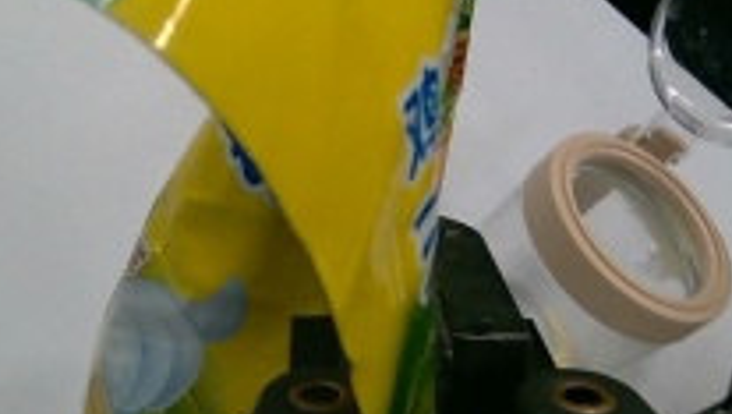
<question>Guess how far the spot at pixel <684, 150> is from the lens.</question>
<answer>300 millimeters</answer>
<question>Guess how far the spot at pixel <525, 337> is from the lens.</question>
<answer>79 millimeters</answer>
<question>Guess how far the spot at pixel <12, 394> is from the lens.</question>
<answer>227 millimeters</answer>
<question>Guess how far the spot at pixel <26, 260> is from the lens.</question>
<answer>256 millimeters</answer>
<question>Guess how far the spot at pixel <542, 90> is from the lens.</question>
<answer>472 millimeters</answer>
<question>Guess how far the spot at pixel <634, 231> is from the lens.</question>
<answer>301 millimeters</answer>
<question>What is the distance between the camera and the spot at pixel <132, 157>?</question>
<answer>303 millimeters</answer>
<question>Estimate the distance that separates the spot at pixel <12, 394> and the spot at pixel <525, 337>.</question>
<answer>199 millimeters</answer>
